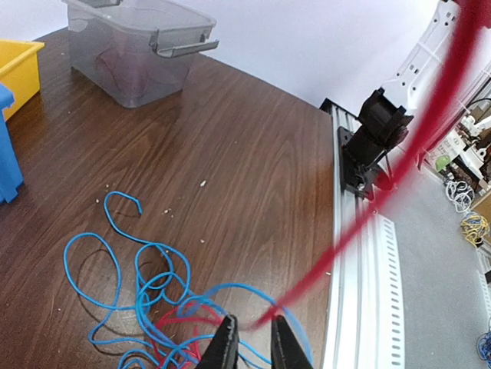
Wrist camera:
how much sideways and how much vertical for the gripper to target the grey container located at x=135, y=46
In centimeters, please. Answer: left: 14cm, up: 14cm
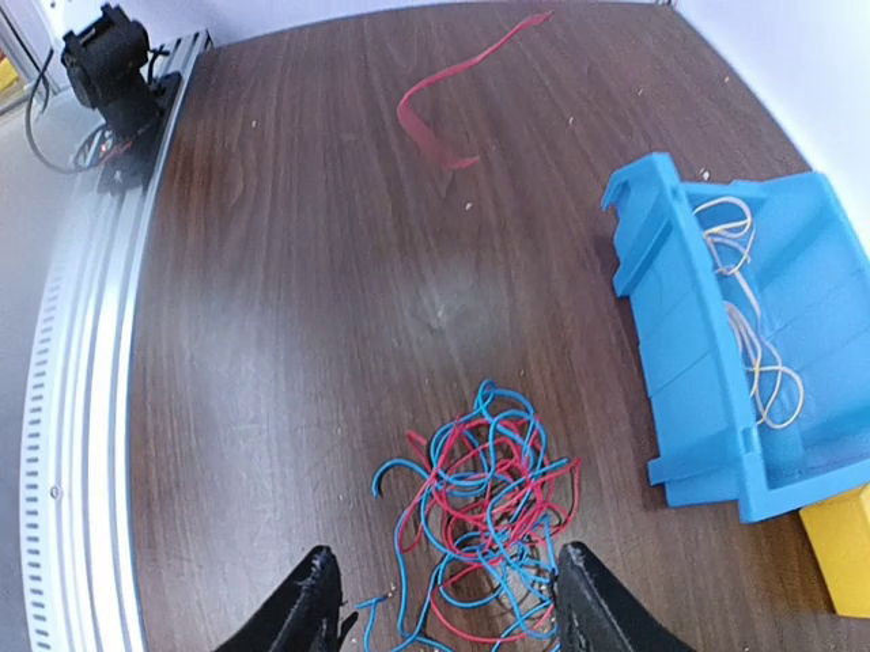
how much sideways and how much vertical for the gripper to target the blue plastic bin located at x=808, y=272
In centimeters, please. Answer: right: 26cm, up: 2cm
